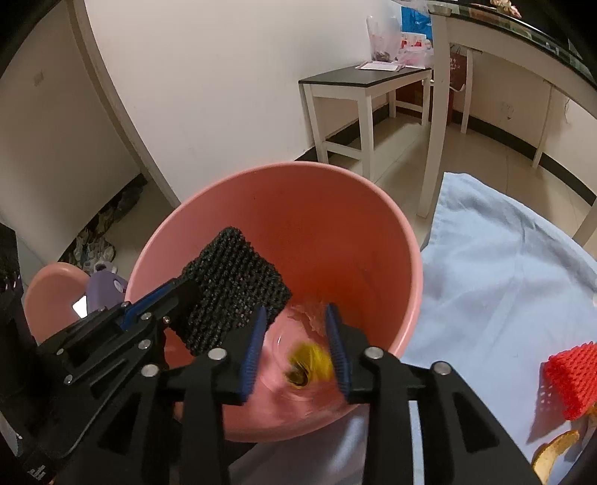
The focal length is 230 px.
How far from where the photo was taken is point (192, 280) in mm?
149

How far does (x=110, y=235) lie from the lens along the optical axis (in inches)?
47.72

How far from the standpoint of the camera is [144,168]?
1.445 meters

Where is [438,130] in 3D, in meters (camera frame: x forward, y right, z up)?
(0.505, 0.415, 0.360)

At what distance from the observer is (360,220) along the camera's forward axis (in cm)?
18.2

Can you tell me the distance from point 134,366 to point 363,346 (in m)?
0.093

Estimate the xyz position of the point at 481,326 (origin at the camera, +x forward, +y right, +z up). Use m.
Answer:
(0.113, 0.126, -0.050)

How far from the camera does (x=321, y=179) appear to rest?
0.198 metres

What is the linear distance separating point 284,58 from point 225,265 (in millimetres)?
894

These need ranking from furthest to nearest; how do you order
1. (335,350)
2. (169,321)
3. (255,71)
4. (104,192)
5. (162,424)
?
(104,192), (255,71), (169,321), (335,350), (162,424)

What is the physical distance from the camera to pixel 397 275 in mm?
139

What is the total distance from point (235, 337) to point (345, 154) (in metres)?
1.001

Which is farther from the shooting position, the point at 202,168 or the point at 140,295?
the point at 202,168

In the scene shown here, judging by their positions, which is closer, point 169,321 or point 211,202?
point 169,321

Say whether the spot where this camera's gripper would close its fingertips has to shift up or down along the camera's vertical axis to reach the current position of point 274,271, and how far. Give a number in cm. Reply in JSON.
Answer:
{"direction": "up", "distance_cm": 2.2}

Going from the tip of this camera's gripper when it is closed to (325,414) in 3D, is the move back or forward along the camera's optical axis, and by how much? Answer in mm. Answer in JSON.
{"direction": "back", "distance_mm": 48}

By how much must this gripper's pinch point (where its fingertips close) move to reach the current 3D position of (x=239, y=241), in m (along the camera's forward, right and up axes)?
(0.048, -0.046, 0.046)

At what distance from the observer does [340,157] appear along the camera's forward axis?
1087mm

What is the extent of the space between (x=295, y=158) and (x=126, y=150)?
1386 millimetres

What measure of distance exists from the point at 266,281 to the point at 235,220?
0.307ft

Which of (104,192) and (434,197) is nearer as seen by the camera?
(434,197)

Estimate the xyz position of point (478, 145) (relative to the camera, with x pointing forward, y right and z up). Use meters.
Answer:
(1.020, 1.179, 0.703)

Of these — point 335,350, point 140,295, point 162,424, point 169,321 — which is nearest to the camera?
point 162,424

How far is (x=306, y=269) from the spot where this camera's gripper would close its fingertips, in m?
0.141

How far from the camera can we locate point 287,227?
0.247m

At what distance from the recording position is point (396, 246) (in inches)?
5.55

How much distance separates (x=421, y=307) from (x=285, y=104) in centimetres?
91.6
